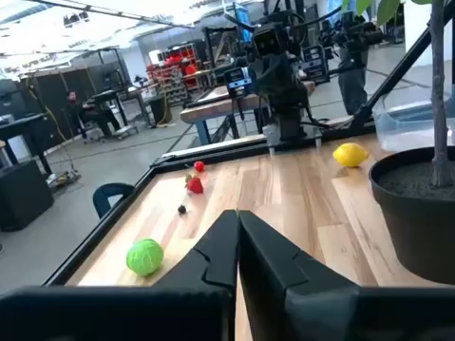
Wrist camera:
Give your best guess for how wide the lemon is. -> ~41 mm
nearer the camera? the strawberry at <194, 185> or the lemon -> The lemon
